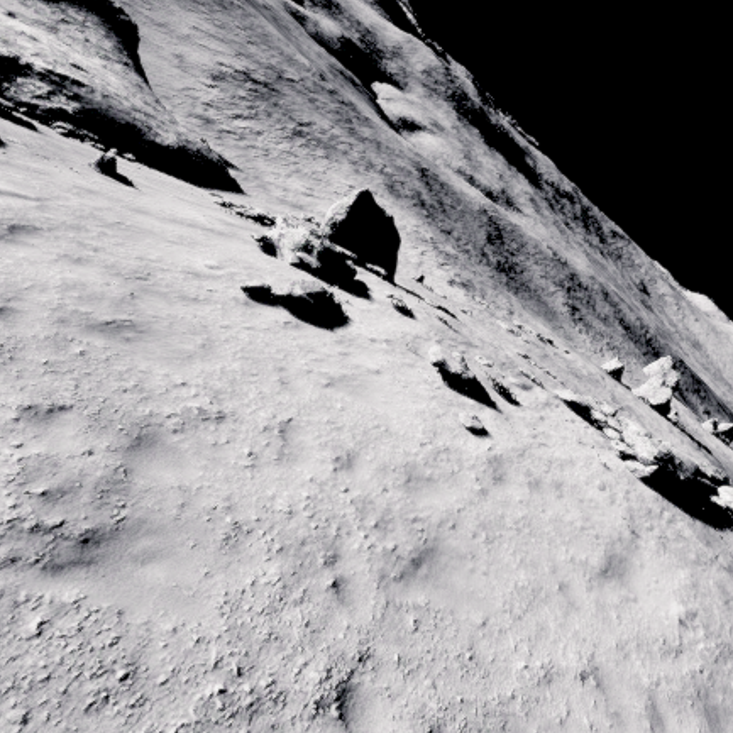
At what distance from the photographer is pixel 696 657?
28.1 ft

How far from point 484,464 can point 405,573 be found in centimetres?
354

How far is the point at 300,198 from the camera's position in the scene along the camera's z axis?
131ft

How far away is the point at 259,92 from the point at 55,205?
2159 inches

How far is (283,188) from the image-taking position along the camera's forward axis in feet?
132

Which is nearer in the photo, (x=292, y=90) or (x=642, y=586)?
(x=642, y=586)

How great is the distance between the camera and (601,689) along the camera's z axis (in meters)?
7.26

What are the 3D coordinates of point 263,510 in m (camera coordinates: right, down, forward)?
(-1.36, 1.92, 7.07)

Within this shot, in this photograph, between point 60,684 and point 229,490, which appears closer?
point 60,684

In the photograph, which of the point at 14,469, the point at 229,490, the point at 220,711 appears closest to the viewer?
the point at 220,711

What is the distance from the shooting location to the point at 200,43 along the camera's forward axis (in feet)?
194

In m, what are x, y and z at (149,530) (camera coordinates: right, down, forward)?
(-2.42, 1.86, 6.01)

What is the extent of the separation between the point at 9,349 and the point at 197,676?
4.81 metres

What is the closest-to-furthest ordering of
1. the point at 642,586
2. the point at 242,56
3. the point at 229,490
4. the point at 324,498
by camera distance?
1. the point at 229,490
2. the point at 324,498
3. the point at 642,586
4. the point at 242,56

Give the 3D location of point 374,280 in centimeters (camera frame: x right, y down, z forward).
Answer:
(31, -276, 1803)

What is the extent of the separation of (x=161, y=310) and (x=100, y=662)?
6.39 meters

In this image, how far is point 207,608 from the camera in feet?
18.4

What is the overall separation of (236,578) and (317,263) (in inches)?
389

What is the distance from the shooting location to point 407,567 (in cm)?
732

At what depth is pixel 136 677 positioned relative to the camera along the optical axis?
4.73 m

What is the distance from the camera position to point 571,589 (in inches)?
339

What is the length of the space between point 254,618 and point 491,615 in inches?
138
